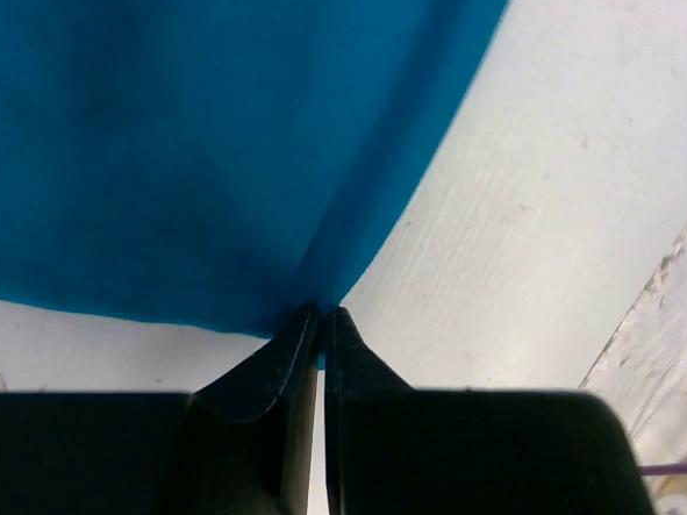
### How far does the camera sit from the cloth at (207, 141)? Reply in plain English.
The distance between the camera and the cloth at (207, 141) comes out to 12.5 cm.

### I need to know which is nearer the camera, the spot at pixel (659, 102) or the spot at pixel (348, 269). Reply in plain English.
Weighing the spot at pixel (659, 102) against the spot at pixel (348, 269) for camera distance, the nearer is the spot at pixel (348, 269).

### I want to know how far the spot at pixel (247, 321) is from the camera. Reply in plain English.
The estimated depth of the spot at pixel (247, 321) from the camera is 15.2 cm.

### Tell me how far into the scene the spot at pixel (594, 187) sits, measured from the camera. Reply in plain English.
Relative to the camera, the spot at pixel (594, 187) sits at a depth of 19.7 cm.

### What's the distance from my viewpoint to the spot at pixel (513, 294)? Reply in plain English.
In this image, the depth of the spot at pixel (513, 294) is roughly 20.6 cm.

